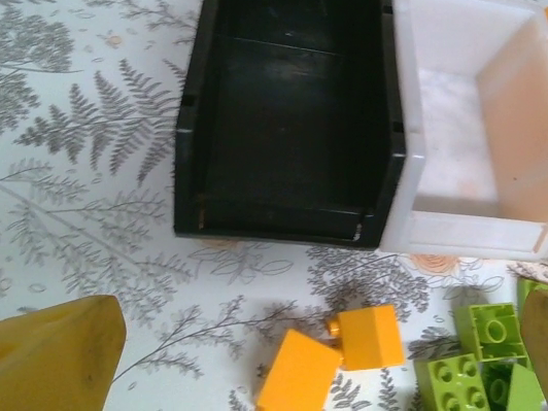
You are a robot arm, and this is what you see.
Would the orange-yellow lego near (369, 334) appear on the left or right if this photo were shown unmirrored?
=> right
If we cropped this photo down to only its right half, would the green lego near (449, 382) still be in it?
=> yes
